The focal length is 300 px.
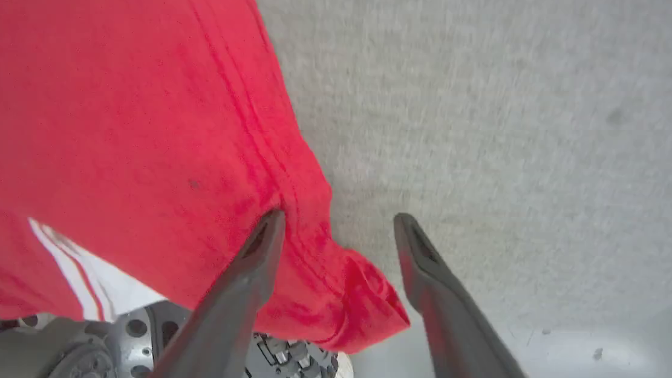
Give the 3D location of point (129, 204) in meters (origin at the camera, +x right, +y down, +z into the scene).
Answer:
(-0.079, 0.006, 0.111)

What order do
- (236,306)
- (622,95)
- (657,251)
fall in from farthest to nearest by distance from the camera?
(657,251), (622,95), (236,306)

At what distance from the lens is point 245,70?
0.334ft

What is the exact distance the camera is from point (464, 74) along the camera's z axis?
4.42 inches

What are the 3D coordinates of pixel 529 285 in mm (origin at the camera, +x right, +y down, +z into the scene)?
(98, 49, 152)

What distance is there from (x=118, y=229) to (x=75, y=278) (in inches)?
1.26

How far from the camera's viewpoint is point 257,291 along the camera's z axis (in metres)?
0.079

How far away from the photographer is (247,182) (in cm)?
11.0

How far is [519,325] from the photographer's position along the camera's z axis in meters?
0.162

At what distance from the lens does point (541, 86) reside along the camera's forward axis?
0.385 ft

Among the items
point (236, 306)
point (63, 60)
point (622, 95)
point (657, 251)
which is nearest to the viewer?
point (236, 306)

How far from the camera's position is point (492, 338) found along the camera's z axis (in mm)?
64

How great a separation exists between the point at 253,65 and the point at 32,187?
9.4cm

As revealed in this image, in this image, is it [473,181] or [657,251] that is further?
[657,251]

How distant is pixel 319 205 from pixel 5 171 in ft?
0.385

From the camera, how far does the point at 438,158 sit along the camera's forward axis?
0.122 metres

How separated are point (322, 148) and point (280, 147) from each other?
0.016m

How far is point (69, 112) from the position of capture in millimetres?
98

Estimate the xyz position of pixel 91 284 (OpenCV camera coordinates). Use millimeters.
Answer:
(-105, 41, 122)

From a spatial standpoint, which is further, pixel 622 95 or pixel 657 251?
pixel 657 251

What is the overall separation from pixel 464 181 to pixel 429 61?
0.050 m

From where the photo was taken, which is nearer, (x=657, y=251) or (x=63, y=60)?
(x=63, y=60)

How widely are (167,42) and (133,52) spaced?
0.45 inches
